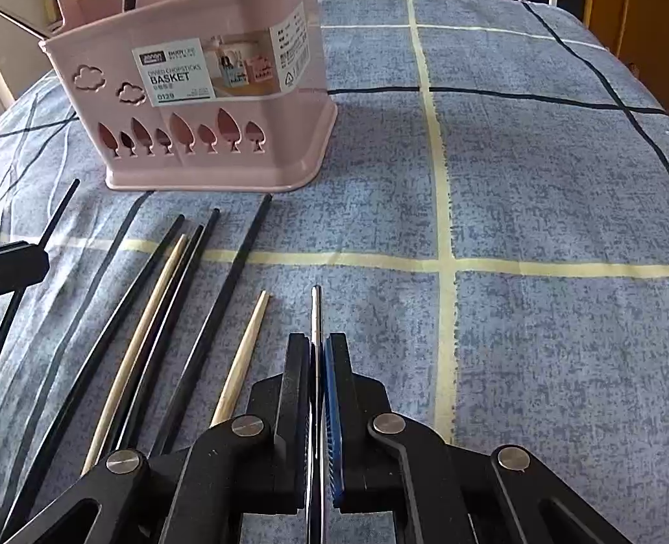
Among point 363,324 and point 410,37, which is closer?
point 363,324

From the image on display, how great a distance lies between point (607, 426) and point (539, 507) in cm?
8.4

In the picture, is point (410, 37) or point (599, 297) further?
point (410, 37)

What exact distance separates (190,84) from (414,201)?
121mm

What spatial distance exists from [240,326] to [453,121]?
17.4 cm

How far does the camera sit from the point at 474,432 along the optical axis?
122 mm

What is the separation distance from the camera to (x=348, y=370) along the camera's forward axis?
0.328ft

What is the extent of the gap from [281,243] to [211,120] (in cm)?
7.2

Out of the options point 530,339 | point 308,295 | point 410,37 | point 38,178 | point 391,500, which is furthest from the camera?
point 410,37

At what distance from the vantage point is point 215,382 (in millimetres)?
144

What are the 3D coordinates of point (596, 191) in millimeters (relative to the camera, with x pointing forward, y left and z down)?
(179, -143, -40)

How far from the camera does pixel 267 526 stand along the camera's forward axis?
110 mm

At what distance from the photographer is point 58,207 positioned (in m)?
0.215

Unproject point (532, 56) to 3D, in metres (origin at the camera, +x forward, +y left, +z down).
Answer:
(0.285, -0.179, -0.187)

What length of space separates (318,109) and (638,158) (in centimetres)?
20.6

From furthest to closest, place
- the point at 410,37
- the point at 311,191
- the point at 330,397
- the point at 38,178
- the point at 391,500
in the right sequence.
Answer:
the point at 410,37, the point at 38,178, the point at 311,191, the point at 330,397, the point at 391,500

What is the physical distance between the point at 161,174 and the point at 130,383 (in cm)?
12.7

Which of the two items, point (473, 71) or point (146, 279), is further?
point (473, 71)

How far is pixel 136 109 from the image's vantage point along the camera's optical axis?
7.06 inches

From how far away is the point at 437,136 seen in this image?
21.9 cm

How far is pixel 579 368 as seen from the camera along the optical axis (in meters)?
0.129

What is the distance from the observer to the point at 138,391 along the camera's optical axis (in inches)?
5.55

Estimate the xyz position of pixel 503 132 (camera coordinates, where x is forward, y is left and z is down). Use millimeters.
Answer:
(216, -103, -83)
